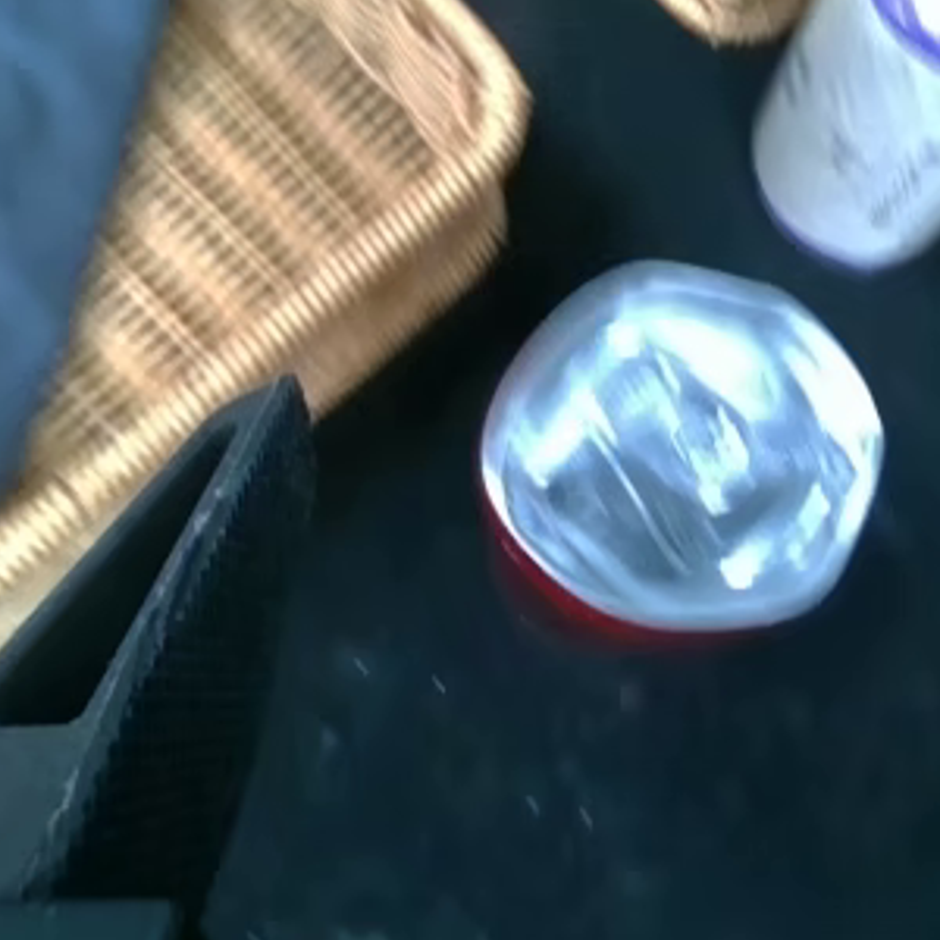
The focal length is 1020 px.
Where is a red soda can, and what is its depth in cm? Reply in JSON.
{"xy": [678, 455], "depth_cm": 14.3}
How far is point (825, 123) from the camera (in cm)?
25.5
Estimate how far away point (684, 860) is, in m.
0.268
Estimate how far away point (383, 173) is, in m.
0.295
